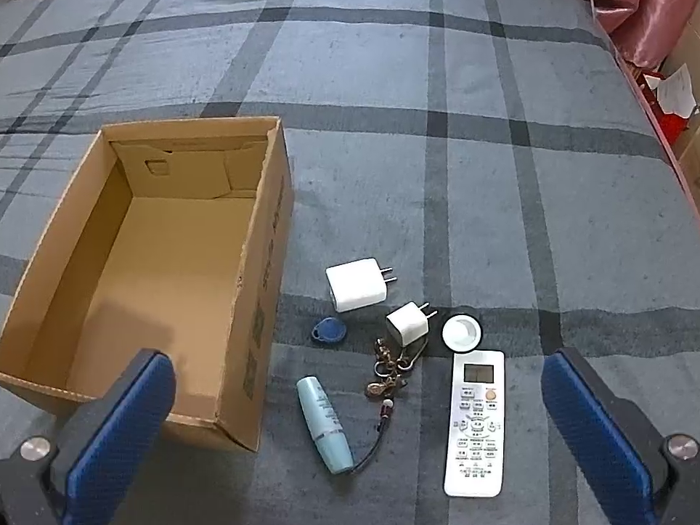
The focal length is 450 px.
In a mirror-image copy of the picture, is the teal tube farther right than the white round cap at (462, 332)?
yes
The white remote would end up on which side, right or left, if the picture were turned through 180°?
left
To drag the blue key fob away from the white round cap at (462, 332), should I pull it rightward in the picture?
no
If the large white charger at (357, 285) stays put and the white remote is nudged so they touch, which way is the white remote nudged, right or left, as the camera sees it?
left
